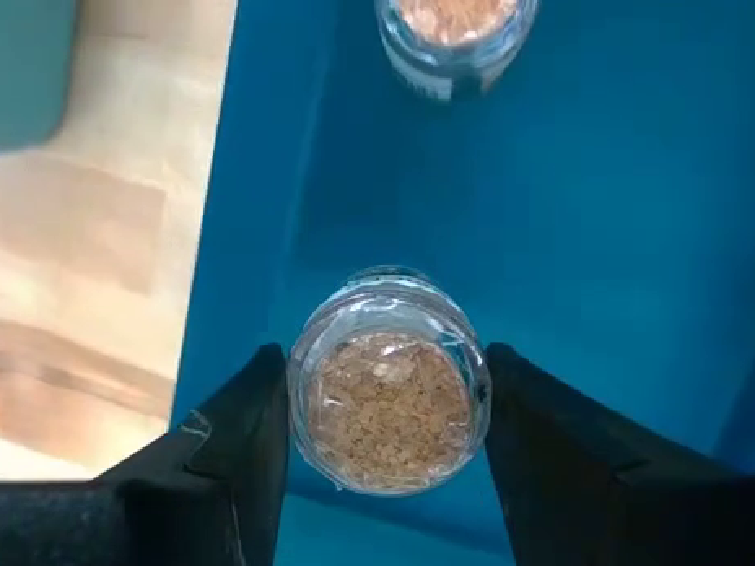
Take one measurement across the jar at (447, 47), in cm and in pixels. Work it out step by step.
Actual size ≈ 3.6 cm
Opposite edges: (384, 47), (519, 47)
Size in the image = 519 - 384 = 135 px
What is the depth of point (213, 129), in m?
0.20
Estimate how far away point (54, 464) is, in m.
0.24
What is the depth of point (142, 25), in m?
0.20
